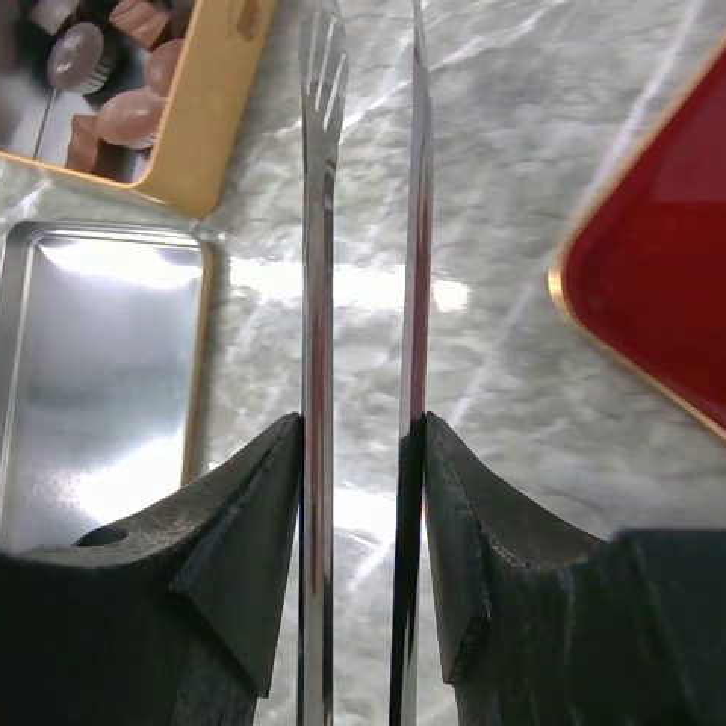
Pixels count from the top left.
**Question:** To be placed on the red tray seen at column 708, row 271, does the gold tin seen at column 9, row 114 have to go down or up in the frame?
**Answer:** Down

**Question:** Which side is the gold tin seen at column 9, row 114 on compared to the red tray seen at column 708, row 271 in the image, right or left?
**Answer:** Left

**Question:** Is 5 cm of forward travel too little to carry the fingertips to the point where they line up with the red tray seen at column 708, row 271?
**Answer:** Yep

